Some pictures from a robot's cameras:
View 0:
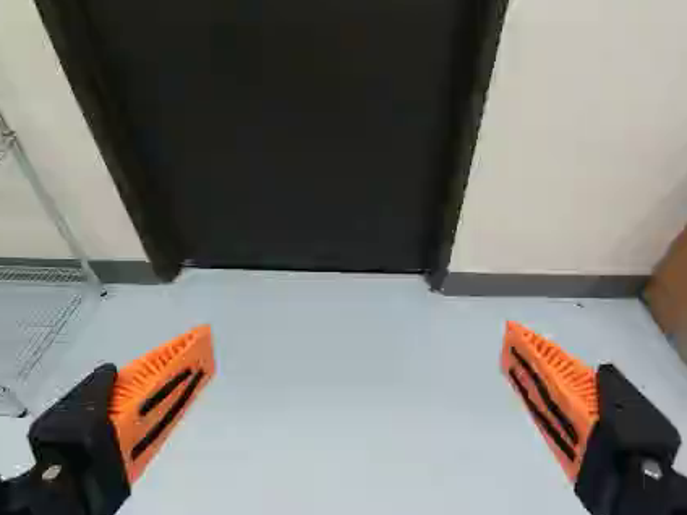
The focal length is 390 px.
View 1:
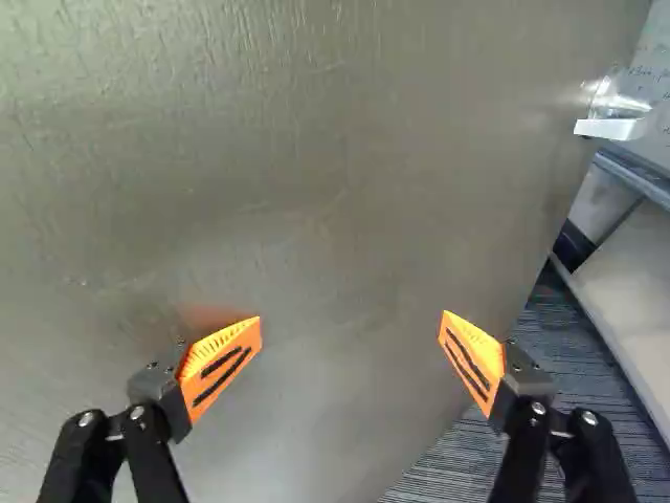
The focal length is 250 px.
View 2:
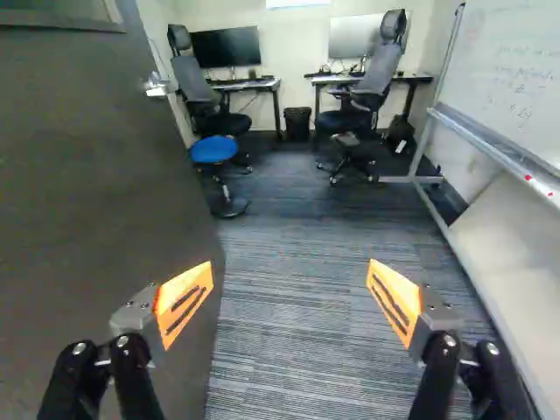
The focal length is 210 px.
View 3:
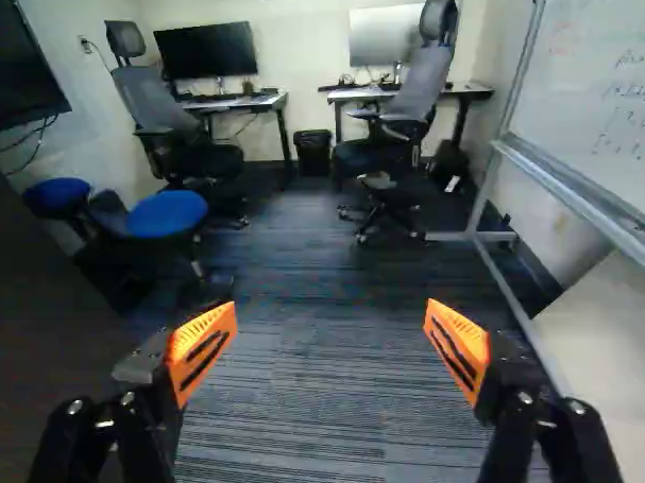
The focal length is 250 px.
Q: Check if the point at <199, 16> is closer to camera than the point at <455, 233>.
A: No
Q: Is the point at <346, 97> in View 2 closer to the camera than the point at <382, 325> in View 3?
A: No
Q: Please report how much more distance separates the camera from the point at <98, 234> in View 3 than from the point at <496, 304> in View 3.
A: 60.0 cm
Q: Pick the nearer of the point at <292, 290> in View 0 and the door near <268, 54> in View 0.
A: The door near <268, 54> in View 0
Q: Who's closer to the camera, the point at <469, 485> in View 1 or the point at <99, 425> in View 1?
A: The point at <99, 425> in View 1
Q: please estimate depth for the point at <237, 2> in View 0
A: 89.2 cm
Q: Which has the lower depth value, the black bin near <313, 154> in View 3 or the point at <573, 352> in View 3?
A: The point at <573, 352> in View 3
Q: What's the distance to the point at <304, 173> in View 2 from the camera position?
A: 218.3 cm
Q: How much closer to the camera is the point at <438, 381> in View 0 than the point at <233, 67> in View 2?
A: 150.1 cm
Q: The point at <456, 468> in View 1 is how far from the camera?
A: 79.3 cm
